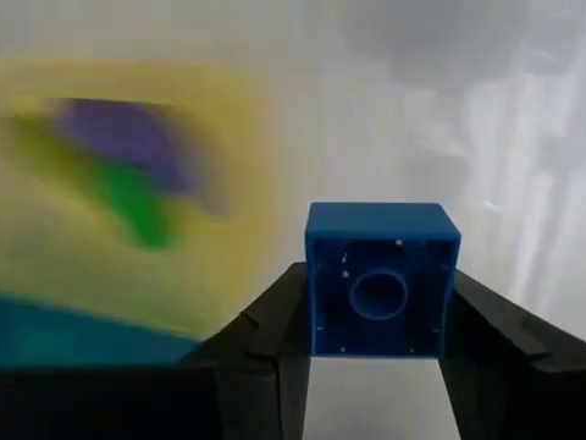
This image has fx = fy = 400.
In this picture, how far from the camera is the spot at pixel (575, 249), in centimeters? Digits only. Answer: 18.8
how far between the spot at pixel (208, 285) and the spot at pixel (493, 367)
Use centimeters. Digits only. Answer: 25.7
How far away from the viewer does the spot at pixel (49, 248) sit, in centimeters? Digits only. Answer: 33.8
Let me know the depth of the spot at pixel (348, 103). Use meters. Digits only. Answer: 0.189
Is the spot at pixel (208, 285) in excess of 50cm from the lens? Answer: No.
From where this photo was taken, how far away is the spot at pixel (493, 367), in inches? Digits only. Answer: 2.5
